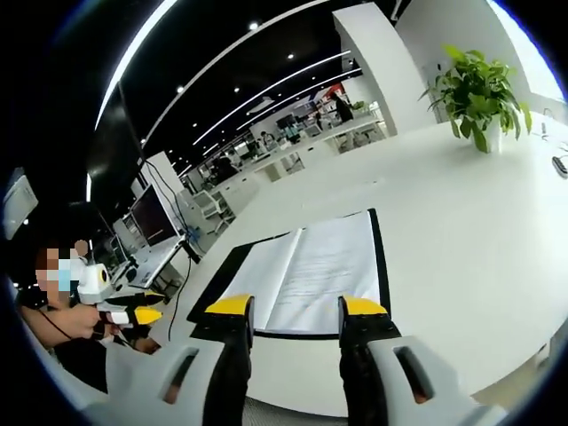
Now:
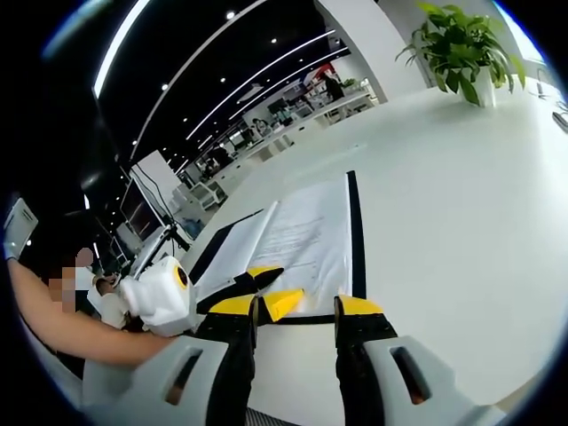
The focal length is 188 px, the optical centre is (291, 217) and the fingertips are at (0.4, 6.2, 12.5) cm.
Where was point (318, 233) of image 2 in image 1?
[348, 265]
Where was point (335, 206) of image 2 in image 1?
[360, 241]
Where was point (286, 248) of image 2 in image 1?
[318, 275]
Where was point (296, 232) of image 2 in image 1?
[327, 261]
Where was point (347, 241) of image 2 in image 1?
[374, 274]
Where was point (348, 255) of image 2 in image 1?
[375, 286]
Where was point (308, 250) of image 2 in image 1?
[341, 279]
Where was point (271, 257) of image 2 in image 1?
[304, 282]
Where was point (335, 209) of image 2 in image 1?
[362, 244]
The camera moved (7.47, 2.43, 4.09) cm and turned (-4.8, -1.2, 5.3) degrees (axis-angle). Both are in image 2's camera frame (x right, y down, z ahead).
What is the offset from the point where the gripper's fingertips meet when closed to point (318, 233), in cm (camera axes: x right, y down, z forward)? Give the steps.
Match in image 1: (348, 265)
Lens distortion: too large to triangulate
Depth by eye ≈ 27.7 cm
Right of the camera = (x − centre x) × depth / focal length = (318 − 291) × 27.7 / 188 = 4.0 cm
Down from the camera = (y − centre y) × depth / focal length = (233 − 217) × 27.7 / 188 = 2.4 cm
Offset = (right, down, depth) − fingertips = (4.0, 2.4, 27.7) − (0.4, 6.2, 12.5) = (3.6, -3.8, 15.2) cm
If I closed now, would that point be between the fingertips? no
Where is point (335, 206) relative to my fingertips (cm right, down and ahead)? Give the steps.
Match in image 1: (360, 241)
Lens distortion: too large to triangulate
Depth by eye ≈ 31.1 cm
Right of the camera = (x − centre x) × depth / focal length = (335 − 291) × 31.1 / 188 = 7.3 cm
Down from the camera = (y − centre y) × depth / focal length = (206 − 217) × 31.1 / 188 = -1.8 cm
Offset = (right, down, depth) − fingertips = (7.3, -1.8, 31.1) − (0.4, 6.2, 12.5) = (6.9, -8.0, 18.6) cm
If I closed now, would that point be between the fingertips? no
